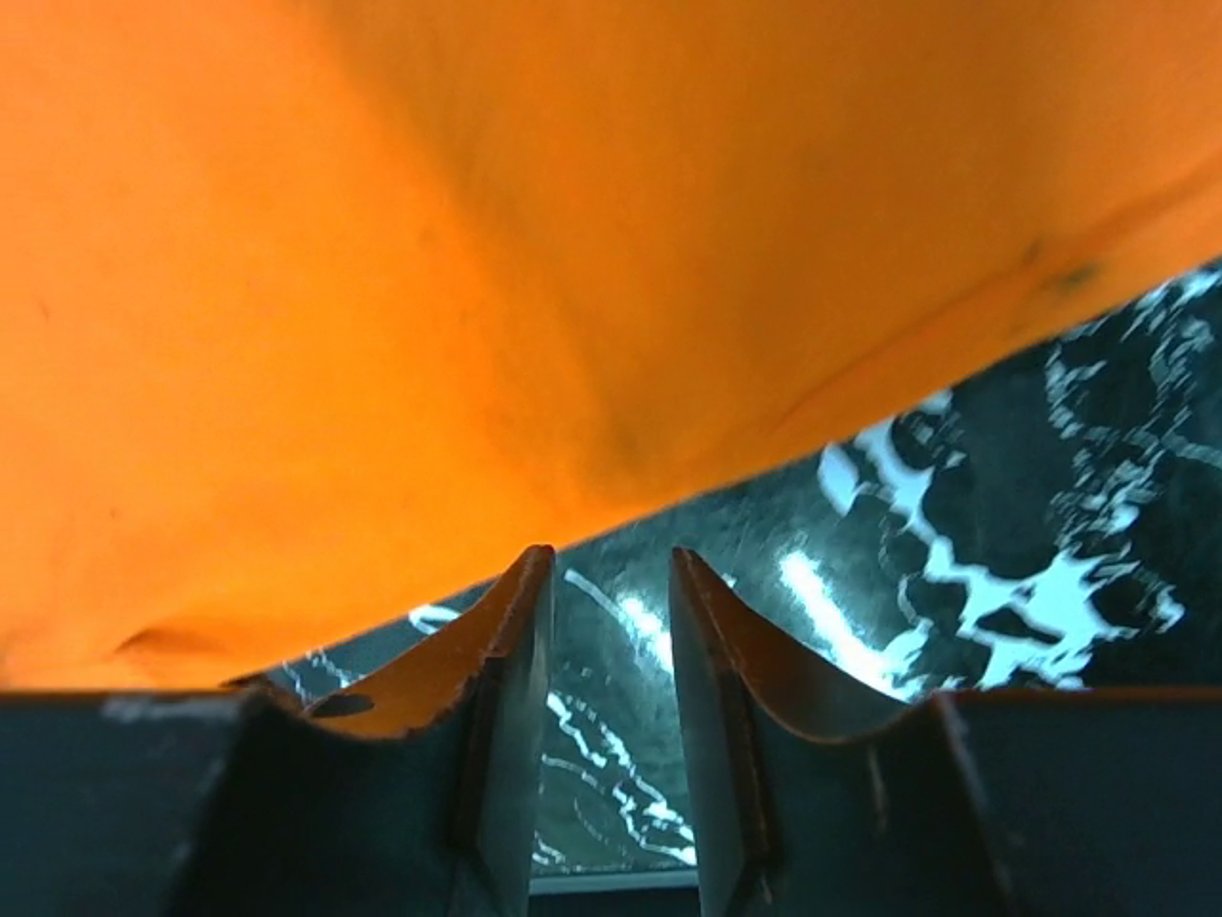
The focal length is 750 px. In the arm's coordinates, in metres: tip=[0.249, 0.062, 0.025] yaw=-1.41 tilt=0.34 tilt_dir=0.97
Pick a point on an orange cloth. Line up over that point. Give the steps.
Orange cloth: pixel (392, 291)
Going straight down, the gripper lands at: (628, 513)
Error right in the image ≈ -0.045 m
Error up in the image ≈ 0.048 m
Image right, in the arm's axes = (cos(yaw), sin(yaw)) = (cos(-1.41), sin(-1.41)) = (0.160, -0.987)
Image up, in the arm's axes = (-sin(yaw), cos(yaw)) = (0.987, 0.160)
Move = error right × image right + error up × image up = -0.045 × (0.160, -0.987) + 0.048 × (0.987, 0.160) = (0.040, 0.052) m
Goal = tip + move = (0.249, 0.062) + (0.040, 0.052) = (0.289, 0.114) m
Length of the move = √(0.040² + 0.052²) = 0.066 m
Lined up before moving (within 0.02 m)? 0.066 ≥ 0.02, so no
